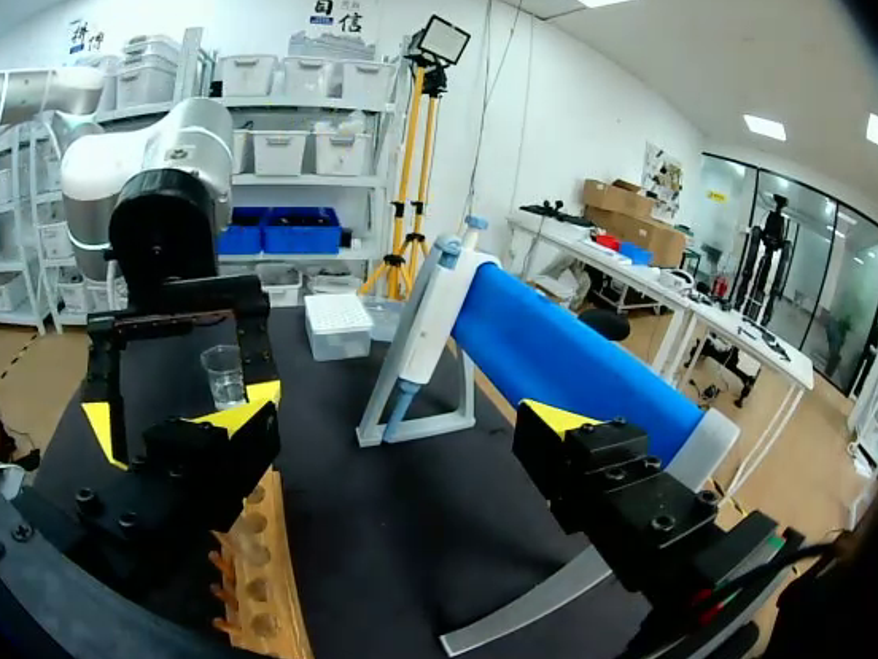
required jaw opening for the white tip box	0.11 meters
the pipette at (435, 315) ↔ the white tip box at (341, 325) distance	0.32 meters
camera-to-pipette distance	0.26 meters
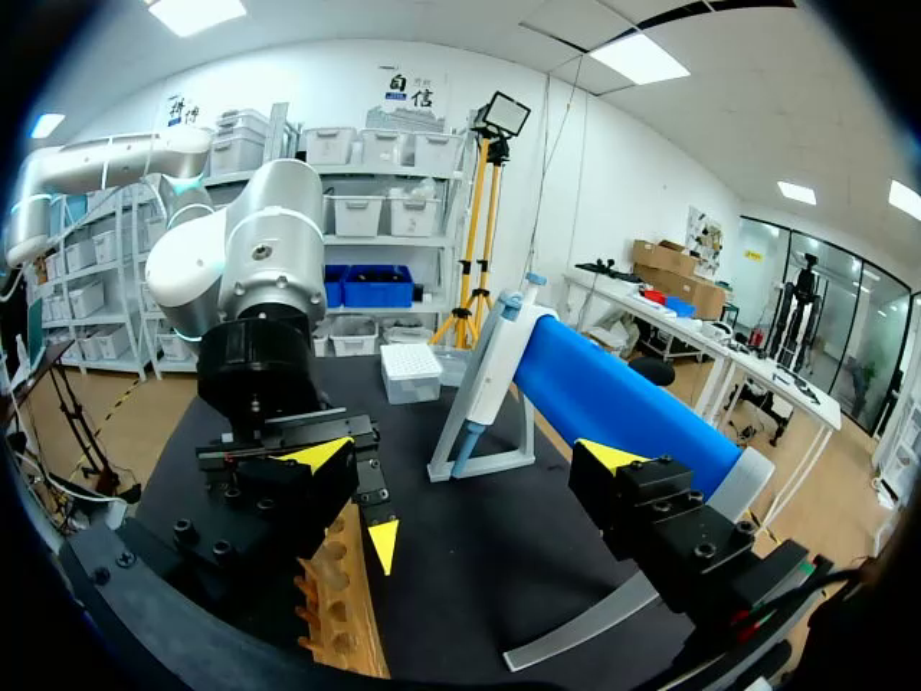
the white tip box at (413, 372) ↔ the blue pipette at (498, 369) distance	0.32 meters
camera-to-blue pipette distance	0.26 meters
